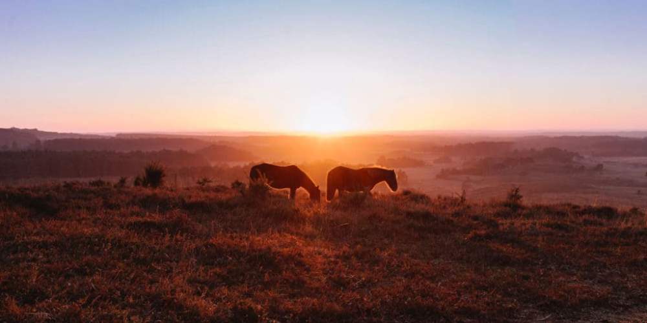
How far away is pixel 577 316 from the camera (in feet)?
20.3

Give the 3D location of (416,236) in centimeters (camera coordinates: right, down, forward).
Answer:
(263, 212, 1080)

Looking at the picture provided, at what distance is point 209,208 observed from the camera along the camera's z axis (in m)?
12.3

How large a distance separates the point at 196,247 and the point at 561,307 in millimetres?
6908

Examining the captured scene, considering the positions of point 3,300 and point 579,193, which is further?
point 579,193

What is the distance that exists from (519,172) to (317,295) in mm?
74307

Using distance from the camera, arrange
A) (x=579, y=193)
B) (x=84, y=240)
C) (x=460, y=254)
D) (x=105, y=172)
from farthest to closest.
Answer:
(x=105, y=172)
(x=579, y=193)
(x=460, y=254)
(x=84, y=240)

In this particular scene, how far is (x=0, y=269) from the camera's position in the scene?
19.6 feet

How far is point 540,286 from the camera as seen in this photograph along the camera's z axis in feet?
23.7

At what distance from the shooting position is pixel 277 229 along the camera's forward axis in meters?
10.5

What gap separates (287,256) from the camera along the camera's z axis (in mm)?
7949

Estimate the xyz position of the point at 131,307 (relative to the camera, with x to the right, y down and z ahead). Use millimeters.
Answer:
(-2651, 2010, 5285)

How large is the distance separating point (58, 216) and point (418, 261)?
29.8 ft

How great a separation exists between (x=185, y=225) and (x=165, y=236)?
0.74 meters

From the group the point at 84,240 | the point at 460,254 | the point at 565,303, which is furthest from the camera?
the point at 460,254

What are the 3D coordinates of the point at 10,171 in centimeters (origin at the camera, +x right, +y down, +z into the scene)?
(-3804, 122, 4666)

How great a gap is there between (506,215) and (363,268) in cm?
901

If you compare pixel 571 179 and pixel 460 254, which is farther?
pixel 571 179

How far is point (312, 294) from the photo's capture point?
637cm

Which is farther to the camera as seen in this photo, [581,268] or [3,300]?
[581,268]

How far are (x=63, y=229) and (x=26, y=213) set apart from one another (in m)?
2.51

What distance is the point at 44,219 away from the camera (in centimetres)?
941

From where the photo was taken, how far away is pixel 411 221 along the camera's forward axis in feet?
39.5
